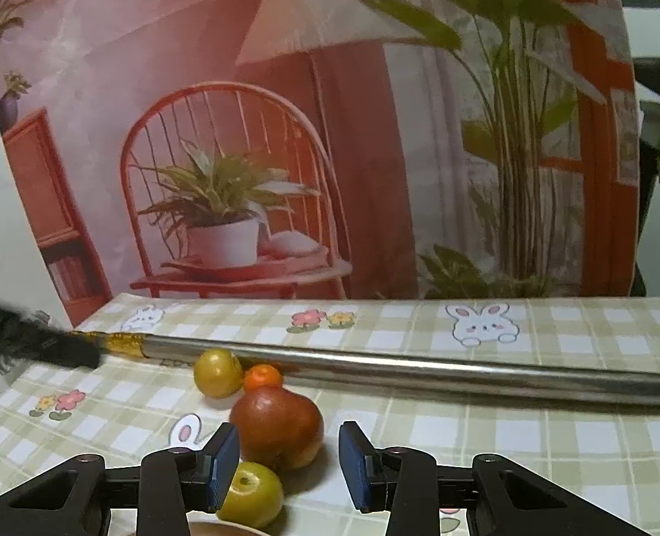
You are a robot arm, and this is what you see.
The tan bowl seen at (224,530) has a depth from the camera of 21.0 centimetres.
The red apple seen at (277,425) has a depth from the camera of 26.3 centimetres.
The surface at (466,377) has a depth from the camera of 31.5 centimetres.
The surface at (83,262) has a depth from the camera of 82.8 centimetres.
